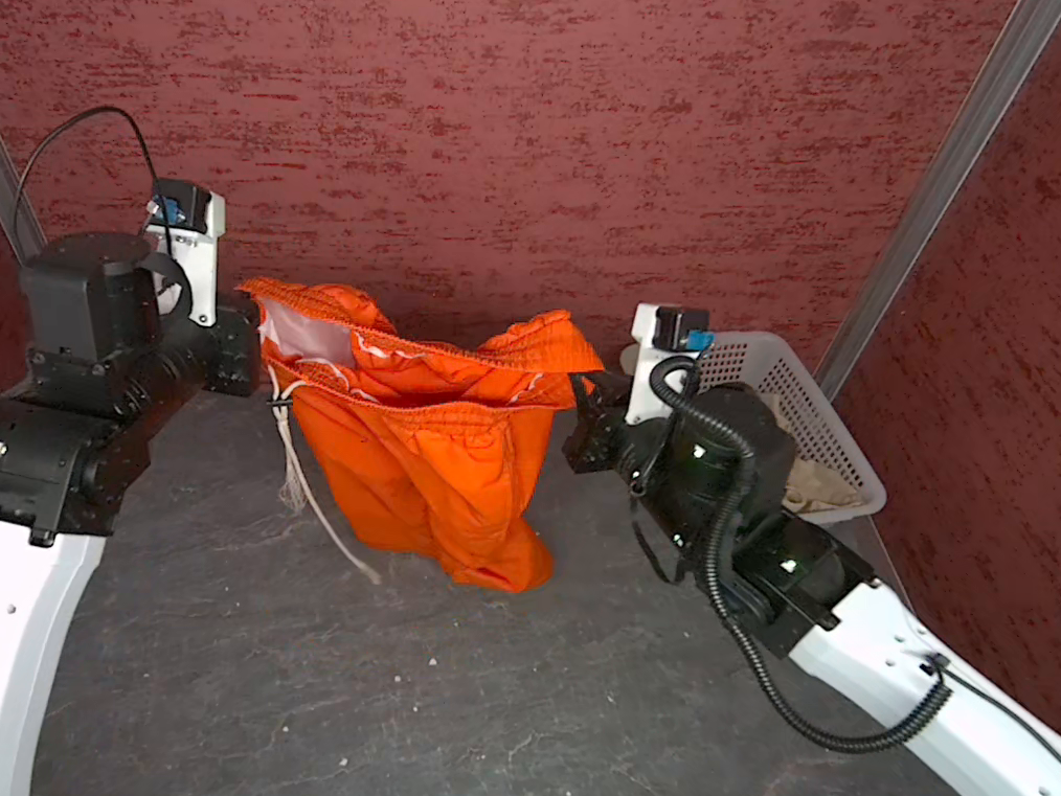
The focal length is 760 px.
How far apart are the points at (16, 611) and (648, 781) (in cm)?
71.2
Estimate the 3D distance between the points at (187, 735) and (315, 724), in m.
0.15
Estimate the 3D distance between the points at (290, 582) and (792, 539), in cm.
67.2
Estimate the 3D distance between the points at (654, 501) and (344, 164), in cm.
63.4
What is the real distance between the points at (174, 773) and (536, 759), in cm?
41.0
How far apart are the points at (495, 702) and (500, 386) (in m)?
0.40
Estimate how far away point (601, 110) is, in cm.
91.0
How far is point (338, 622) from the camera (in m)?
0.97
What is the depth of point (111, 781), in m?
0.85
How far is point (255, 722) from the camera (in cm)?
89.0
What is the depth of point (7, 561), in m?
0.39
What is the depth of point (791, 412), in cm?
113.7
